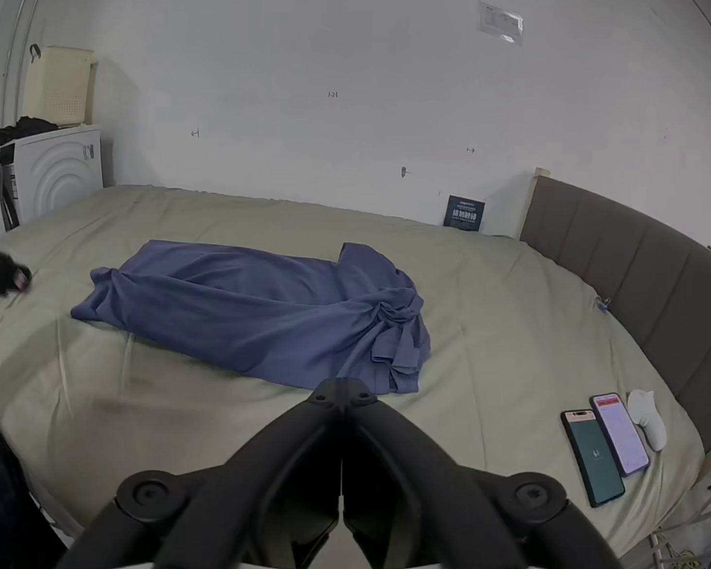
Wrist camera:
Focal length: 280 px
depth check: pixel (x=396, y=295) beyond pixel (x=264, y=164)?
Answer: No.
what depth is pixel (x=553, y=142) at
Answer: 95.8 cm.
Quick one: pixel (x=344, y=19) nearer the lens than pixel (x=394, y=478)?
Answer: No.
